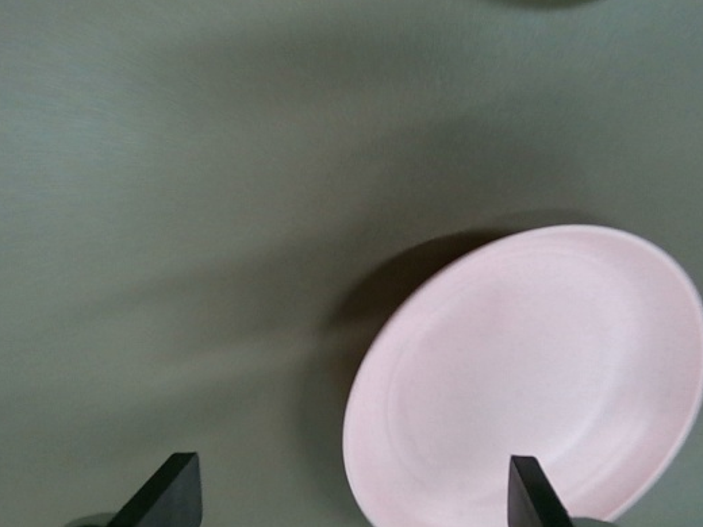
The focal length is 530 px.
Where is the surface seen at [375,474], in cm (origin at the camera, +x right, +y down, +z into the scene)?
(1.2, 10.5, 25.4)

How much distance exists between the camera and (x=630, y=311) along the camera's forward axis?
268 millimetres

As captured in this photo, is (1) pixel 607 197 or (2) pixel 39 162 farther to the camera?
(1) pixel 607 197

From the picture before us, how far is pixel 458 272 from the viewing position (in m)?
0.233

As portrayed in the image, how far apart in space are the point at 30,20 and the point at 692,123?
289 mm

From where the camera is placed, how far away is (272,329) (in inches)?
9.48

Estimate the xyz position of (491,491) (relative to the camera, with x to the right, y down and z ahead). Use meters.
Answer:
(0.080, 0.130, 0.288)

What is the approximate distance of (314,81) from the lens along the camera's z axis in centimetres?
21.5

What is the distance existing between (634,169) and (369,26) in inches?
5.86

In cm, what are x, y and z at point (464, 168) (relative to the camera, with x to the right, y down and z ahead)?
(5.2, -4.3, 23.8)

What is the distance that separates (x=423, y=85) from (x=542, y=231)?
0.264 feet

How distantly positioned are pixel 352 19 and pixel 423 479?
8.83 inches

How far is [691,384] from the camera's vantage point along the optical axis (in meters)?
0.268

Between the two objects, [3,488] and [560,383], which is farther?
[560,383]

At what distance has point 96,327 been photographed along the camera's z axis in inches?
8.86

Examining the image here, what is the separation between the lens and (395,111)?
22.5 centimetres

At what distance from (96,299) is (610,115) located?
0.803 ft

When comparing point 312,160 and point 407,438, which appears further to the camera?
point 407,438

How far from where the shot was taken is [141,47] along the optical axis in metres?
0.200

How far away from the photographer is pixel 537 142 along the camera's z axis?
24.1cm

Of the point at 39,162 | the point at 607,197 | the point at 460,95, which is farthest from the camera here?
the point at 607,197

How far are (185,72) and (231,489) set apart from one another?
19.3 cm

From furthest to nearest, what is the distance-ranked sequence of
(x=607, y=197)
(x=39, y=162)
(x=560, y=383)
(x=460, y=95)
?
(x=560, y=383), (x=607, y=197), (x=460, y=95), (x=39, y=162)
